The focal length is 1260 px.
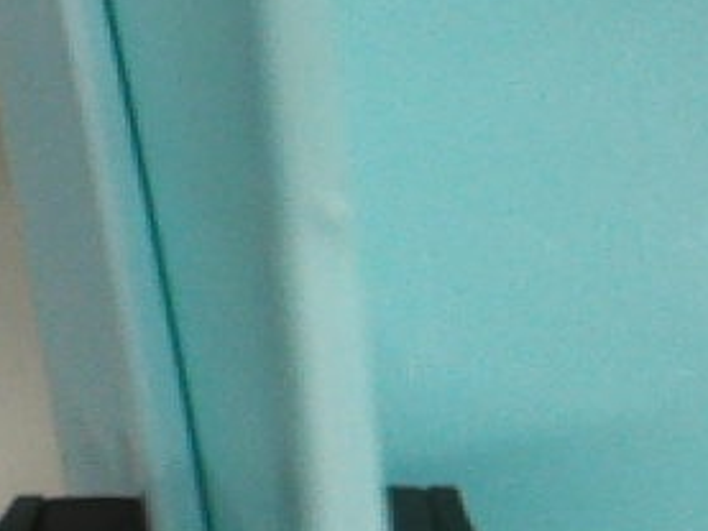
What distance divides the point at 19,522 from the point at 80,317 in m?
0.048

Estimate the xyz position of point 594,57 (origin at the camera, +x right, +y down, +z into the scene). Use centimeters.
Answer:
(3.4, -3.0, 18.3)

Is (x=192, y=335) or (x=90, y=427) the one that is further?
(x=90, y=427)

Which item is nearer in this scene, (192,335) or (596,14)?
(192,335)

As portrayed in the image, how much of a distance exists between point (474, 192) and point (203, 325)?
0.299ft

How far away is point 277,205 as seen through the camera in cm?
7.6

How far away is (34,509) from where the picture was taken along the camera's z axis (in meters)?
0.101

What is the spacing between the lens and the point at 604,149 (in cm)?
18.3

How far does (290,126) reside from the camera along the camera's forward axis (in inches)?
2.92

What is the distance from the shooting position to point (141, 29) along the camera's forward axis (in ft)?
0.317

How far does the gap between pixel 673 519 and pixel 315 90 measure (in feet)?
0.427

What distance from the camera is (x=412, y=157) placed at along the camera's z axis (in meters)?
0.174

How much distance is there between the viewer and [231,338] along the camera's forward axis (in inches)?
3.38

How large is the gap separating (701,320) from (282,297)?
12.3 cm

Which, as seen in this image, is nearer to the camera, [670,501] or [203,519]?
[203,519]

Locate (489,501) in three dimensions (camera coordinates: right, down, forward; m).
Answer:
(0.018, 0.032, 0.177)

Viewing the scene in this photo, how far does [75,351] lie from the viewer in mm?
166
